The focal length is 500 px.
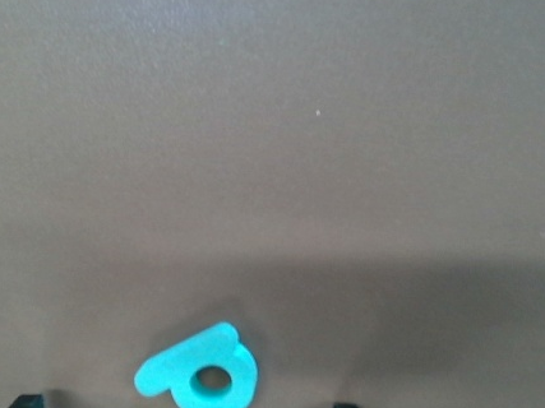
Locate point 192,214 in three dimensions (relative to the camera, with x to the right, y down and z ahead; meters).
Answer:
(-0.023, 0.003, 0.136)

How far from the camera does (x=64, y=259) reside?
0.456 ft

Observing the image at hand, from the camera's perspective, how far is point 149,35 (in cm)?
13.2

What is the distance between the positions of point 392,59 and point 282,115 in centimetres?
3.1

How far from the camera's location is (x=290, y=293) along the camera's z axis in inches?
5.41

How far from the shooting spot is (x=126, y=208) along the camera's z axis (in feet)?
0.449

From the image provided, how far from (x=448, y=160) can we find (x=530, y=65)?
0.097 feet

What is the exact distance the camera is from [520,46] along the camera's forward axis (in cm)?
13.0

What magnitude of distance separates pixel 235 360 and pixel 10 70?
103 mm

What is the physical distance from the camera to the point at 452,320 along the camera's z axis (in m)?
0.137

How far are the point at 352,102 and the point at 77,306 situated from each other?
9.7 cm

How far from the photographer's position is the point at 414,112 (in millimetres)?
132

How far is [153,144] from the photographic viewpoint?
0.135m

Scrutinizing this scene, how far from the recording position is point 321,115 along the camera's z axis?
5.23 inches

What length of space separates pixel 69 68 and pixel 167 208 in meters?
0.048

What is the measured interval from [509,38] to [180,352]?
0.117 meters

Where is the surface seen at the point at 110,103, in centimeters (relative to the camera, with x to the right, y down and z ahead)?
(-4.5, -2.8, 13.5)

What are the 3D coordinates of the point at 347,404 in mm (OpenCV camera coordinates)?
(21, 57, 140)
